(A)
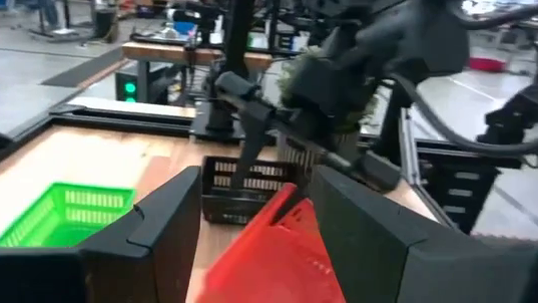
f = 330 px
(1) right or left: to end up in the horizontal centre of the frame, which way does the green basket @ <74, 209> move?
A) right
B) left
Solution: A) right
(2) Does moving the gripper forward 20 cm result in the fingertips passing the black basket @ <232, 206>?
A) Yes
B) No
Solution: B) No
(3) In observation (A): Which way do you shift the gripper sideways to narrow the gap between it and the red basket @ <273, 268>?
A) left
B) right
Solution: B) right
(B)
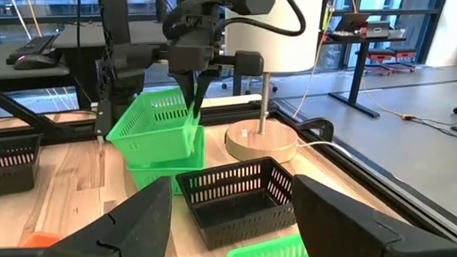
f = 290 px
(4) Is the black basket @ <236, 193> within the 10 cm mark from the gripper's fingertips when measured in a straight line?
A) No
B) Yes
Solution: A) No
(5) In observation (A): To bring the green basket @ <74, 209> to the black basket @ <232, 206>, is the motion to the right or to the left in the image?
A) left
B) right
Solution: B) right
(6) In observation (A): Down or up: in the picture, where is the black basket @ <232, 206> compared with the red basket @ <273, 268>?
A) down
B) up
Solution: B) up
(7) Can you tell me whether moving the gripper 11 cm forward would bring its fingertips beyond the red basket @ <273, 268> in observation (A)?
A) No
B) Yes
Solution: A) No
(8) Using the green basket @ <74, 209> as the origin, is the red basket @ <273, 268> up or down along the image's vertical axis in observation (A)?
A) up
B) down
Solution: B) down
